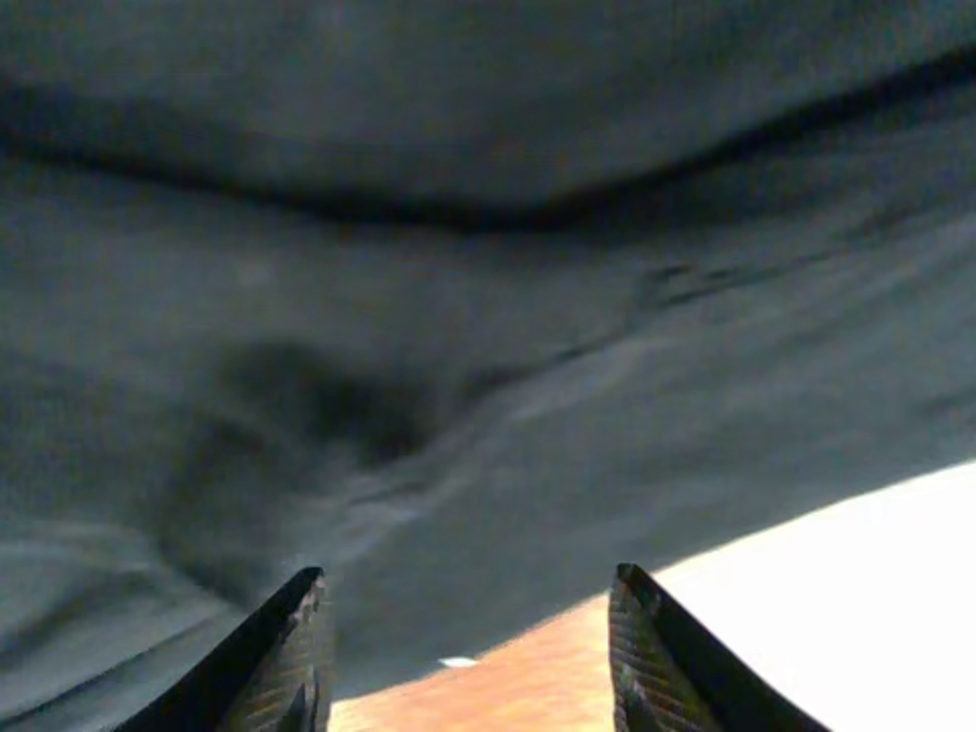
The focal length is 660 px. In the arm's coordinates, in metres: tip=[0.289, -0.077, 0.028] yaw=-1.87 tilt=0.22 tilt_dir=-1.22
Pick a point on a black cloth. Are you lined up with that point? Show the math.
Black cloth: at (454, 301)
Going straight down, the gripper lands at: (437, 473)
Offset right in the picture ~ 0.003 m
Offset up in the picture ~ 0.034 m
Picture right, in the arm's axes = (cos(yaw), sin(yaw)) = (cos(-1.87), sin(-1.87)) = (-0.295, -0.956)
Picture up, in the arm's axes = (-sin(yaw), cos(yaw)) = (0.956, -0.295)
Move = offset right * picture right + offset up * picture up = 0.003 * (-0.295, -0.956) + 0.034 * (0.956, -0.295) = (0.032, -0.013) m
New position = tip + move = (0.289, -0.077) + (0.032, -0.013) = (0.321, -0.090) m
Length of the move = sqrt(0.032**2 + (-0.013)**2) = 0.035 m
Lined up (within 0.02 m)? 0.035 >= 0.02, so no
